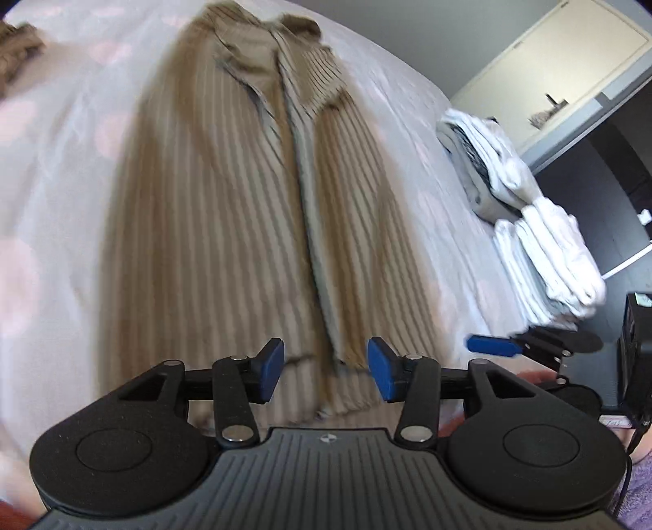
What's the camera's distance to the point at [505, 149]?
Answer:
approximately 22.3 in
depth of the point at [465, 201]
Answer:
approximately 23.1 in
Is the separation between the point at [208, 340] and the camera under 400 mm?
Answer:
yes
